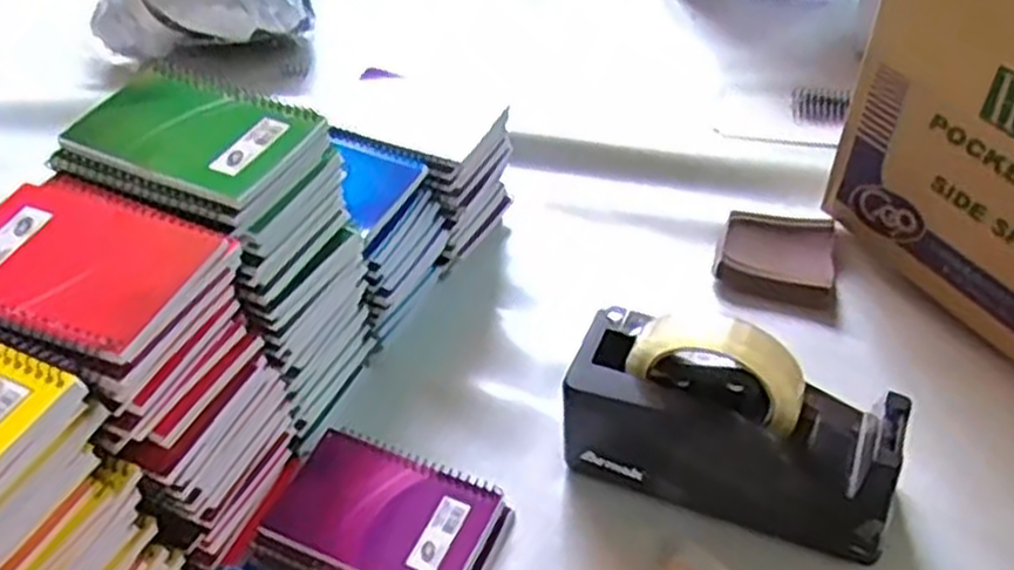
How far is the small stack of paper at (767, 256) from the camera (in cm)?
72.4
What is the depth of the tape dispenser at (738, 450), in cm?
55.3
